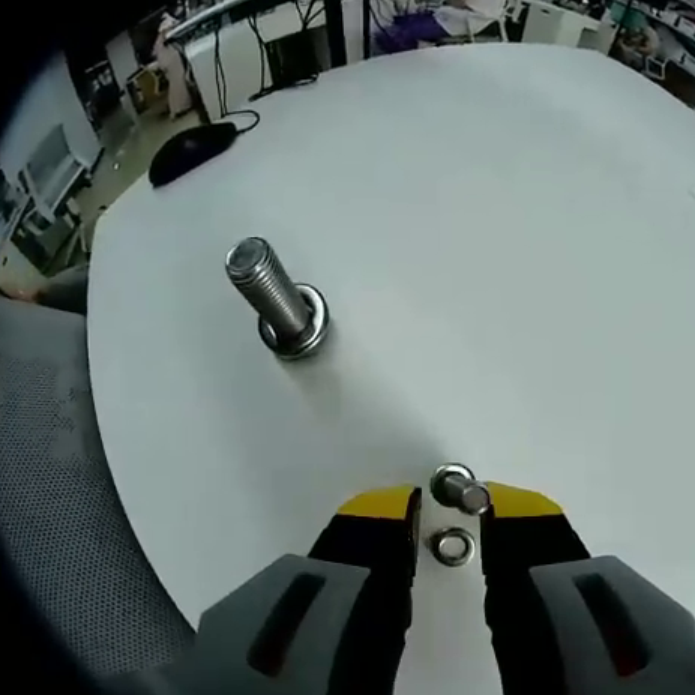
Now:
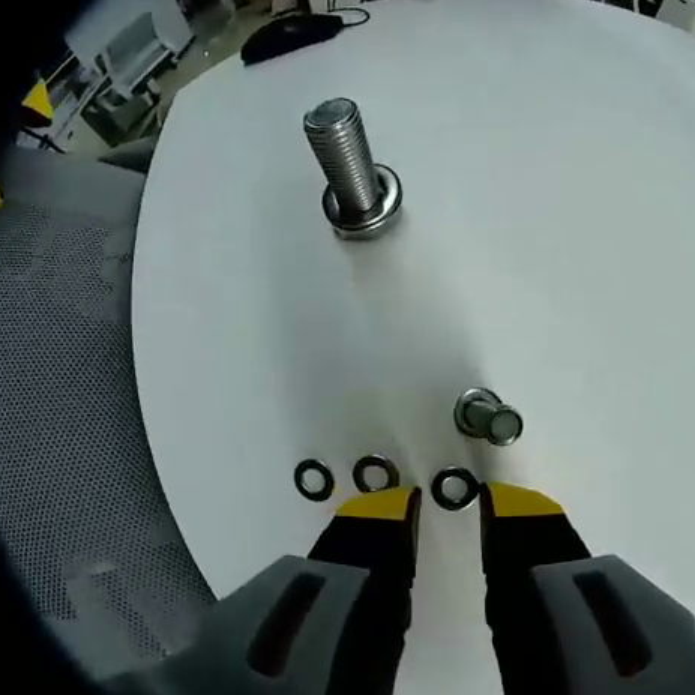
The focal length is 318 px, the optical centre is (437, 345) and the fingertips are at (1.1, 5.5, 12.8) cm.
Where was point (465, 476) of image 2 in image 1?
[461, 534]
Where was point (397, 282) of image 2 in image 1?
[343, 391]
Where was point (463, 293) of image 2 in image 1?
[405, 385]
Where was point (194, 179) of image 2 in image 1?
[132, 316]
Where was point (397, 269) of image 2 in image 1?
[341, 378]
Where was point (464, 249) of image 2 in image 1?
[396, 344]
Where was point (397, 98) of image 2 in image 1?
[301, 205]
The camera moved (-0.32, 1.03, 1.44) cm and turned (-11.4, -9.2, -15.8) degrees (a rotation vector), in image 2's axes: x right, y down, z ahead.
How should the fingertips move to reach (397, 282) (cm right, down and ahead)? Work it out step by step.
Match in image 1: (343, 391)
Lens distortion: too large to triangulate
Depth by eye ≈ 13.6 cm
Right of the camera = (x − centre x) × depth ÷ focal length = (397 − 437) × 13.6 ÷ 318 = -1.7 cm
Down from the camera = (y − centre y) × depth ÷ focal length = (282 − 345) × 13.6 ÷ 318 = -2.7 cm
Offset = (right, down, depth) − fingertips = (-1.7, -2.7, 13.6) − (1.1, 5.5, 12.8) = (-2.8, -8.2, 0.8) cm
Would the fingertips close on that exact spot? no
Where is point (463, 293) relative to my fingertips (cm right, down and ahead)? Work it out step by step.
Match in image 1: (405, 385)
Lens distortion: small
With the camera's turn undone = (405, 385) rotated by (11.4, 9.2, 15.8) degrees = (455, 319)
Parallax in y = 319 − 293 = 26 px
Pixels from centre = 319 − 345 = -26 px
Depth = (focal length × move down − pixels from centre × move ahead) ÷ parallax = (318 × 1.03 − (-26) × 1.44) ÷ 26 = (327.54 − (-37.44)) ÷ 26 = 364.98 ÷ 26 = 14.0 cm
Right of the camera = (x − centre x) × depth ÷ focal length = (463 − 437) × 14.0 ÷ 318 = 1.1 cm
Down from the camera = (y − centre y) × depth ÷ focal length = (293 − 345) × 14.0 ÷ 318 = -2.3 cm
Offset = (right, down, depth) − fingertips = (1.1, -2.3, 14.0) − (1.1, 5.5, 12.8) = (0.0, -7.8, 1.2) cm
Would the fingertips close on that exact spot? no
